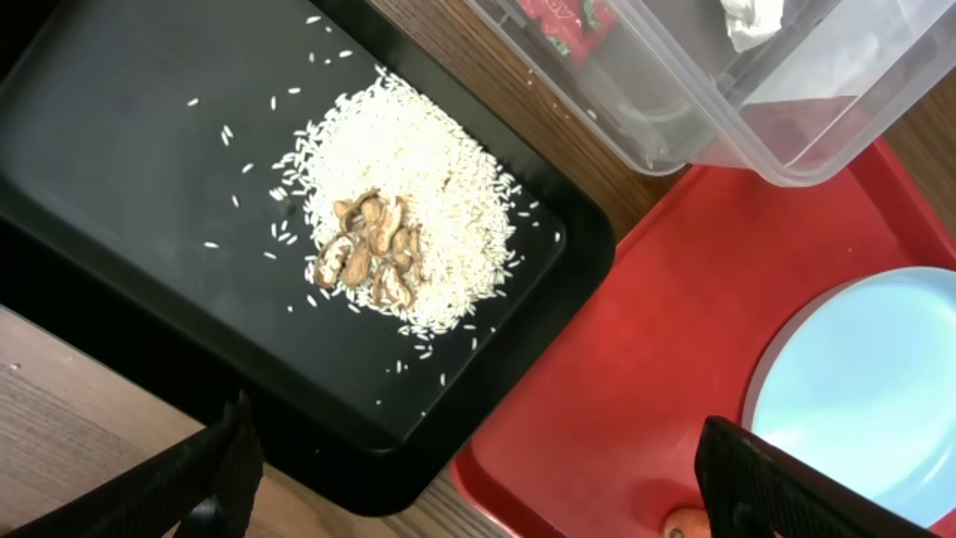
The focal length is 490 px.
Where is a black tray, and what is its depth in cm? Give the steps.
Position in the image: (135, 135)
Opposite edges: (170, 400), (392, 27)
Apparent span = √((392 - 170)² + (400 - 27)²) = 434 px
Physical span ≈ 18.8 cm
Depth = focal length × physical span / apparent span = 490 × 18.8 / 434 = 21.2 cm
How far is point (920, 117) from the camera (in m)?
0.279
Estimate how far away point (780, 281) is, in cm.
28.4
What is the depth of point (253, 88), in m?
0.223
